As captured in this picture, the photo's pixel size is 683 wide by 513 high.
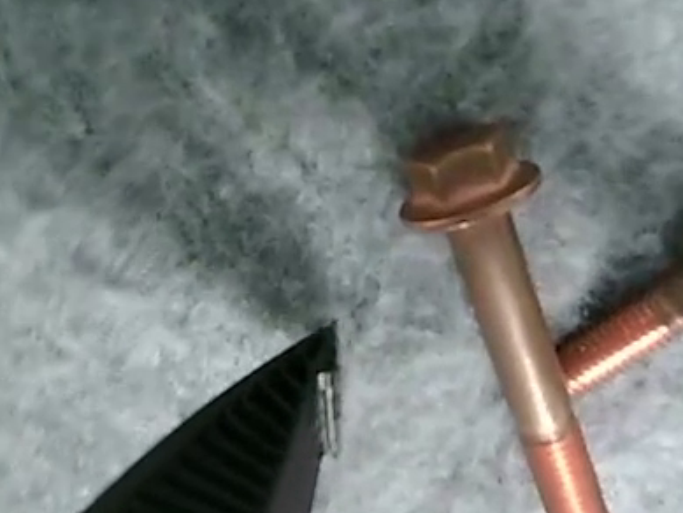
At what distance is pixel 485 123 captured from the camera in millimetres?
115

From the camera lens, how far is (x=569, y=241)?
0.403ft

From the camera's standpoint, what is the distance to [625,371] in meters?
0.133

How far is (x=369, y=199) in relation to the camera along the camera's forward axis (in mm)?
122

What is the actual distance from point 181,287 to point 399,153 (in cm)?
4.2

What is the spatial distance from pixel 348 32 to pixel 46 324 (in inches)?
2.77

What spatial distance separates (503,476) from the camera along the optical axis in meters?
0.143

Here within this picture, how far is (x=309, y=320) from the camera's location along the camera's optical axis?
5.19 inches

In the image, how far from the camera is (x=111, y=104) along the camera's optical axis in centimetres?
11.9

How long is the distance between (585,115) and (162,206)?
6.6 centimetres

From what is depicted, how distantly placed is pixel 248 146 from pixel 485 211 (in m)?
0.037

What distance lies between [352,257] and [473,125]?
1.12 inches

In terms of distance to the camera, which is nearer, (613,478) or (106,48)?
(106,48)

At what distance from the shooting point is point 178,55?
0.115m

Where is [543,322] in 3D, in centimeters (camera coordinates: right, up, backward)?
(3.2, -1.0, -12.3)

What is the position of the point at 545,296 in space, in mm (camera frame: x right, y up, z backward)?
(33, -6, -127)

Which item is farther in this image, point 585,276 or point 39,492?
point 39,492

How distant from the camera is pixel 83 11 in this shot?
0.372 ft

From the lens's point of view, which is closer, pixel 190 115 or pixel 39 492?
pixel 190 115

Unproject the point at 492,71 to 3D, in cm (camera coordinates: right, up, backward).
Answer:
(2.2, 2.7, -11.3)
